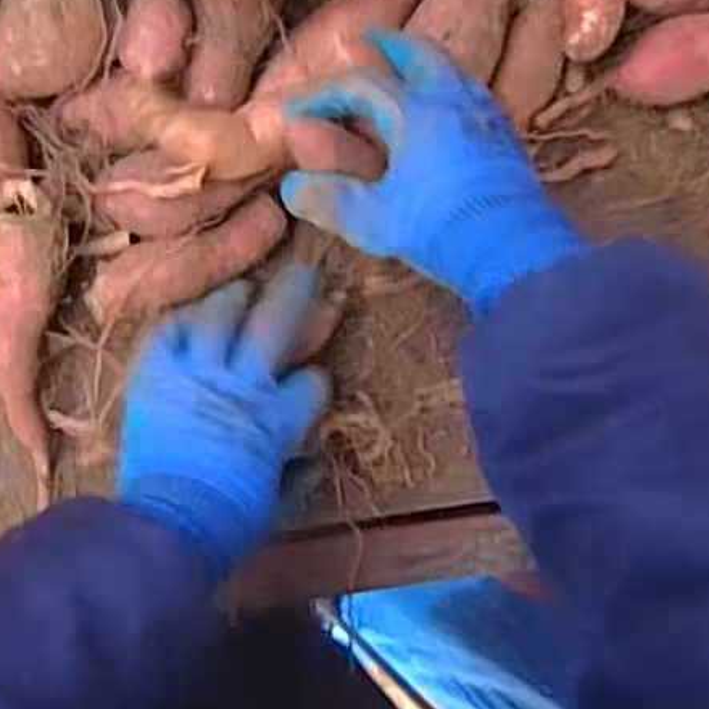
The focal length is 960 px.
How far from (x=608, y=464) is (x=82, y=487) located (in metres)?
0.30

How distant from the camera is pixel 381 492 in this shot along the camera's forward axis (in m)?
0.58

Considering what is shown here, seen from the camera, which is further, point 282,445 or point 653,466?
point 282,445

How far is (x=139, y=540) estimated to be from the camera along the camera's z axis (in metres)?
0.41

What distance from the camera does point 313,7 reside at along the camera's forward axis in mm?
537

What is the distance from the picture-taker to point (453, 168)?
445 millimetres

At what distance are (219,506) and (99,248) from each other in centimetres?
15.6

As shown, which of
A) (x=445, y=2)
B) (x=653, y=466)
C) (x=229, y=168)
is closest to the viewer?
(x=653, y=466)

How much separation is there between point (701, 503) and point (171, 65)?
314 mm

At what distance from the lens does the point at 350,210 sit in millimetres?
460

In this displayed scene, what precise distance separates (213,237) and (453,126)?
0.15m

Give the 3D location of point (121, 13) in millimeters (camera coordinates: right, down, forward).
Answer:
(-120, -177, 473)

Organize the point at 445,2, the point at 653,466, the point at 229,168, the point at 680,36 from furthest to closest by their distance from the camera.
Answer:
the point at 680,36, the point at 445,2, the point at 229,168, the point at 653,466

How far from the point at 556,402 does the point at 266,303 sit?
19.3 cm

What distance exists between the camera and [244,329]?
0.52 metres

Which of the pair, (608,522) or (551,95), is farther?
(551,95)

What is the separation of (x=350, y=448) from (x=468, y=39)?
24.2cm

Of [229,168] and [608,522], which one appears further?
[229,168]

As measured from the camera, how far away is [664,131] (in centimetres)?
63.5

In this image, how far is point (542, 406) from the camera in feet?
1.27

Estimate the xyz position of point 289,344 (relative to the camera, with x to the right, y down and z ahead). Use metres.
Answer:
(-0.036, -0.006, 0.515)

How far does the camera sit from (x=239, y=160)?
0.48 metres

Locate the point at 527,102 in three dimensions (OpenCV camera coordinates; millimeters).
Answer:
(99, -148, 572)
